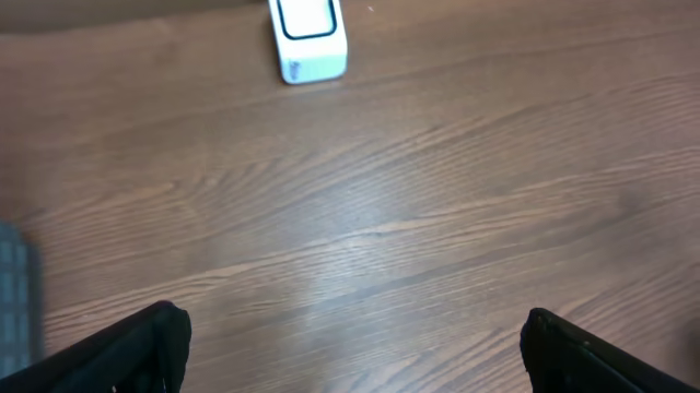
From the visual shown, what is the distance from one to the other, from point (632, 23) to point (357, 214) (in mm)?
616

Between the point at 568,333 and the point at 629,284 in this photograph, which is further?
the point at 629,284

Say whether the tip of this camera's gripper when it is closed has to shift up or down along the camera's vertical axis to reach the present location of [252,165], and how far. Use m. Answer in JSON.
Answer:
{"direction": "up", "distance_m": 0.077}

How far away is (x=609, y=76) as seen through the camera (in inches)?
22.98

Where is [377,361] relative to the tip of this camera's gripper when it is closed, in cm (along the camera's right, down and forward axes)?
(3.2, 16.1, 32.4)

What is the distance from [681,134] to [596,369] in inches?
27.94

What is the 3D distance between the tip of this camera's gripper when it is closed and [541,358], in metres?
0.05

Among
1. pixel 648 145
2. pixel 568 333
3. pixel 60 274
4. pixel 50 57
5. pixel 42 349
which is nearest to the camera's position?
pixel 568 333

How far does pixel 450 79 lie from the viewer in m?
0.54

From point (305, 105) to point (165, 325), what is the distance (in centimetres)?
44.7

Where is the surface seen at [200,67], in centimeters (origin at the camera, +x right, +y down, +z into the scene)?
(-21.4, -18.6, 50.0)

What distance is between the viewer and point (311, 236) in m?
0.45

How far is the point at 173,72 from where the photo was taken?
493 mm

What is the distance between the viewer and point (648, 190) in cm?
53.0

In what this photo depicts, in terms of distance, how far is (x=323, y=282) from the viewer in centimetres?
43.7

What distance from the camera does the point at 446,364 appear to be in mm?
427

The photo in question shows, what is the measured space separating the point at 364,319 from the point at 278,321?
0.10 meters

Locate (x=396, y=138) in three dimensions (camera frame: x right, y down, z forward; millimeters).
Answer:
(63, -85, 505)

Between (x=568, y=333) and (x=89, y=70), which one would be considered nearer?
(x=568, y=333)

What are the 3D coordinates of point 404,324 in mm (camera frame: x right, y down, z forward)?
(64, 156, 434)

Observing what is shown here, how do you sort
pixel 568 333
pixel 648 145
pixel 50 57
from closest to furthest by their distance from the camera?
pixel 568 333
pixel 50 57
pixel 648 145

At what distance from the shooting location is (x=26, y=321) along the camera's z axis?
13.52 inches

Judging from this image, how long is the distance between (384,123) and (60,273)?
440 millimetres

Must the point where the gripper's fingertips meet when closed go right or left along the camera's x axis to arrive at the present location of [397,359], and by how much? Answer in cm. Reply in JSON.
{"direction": "right", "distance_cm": 5.5}

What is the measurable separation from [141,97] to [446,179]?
16.98 inches

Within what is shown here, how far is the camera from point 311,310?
0.43 meters
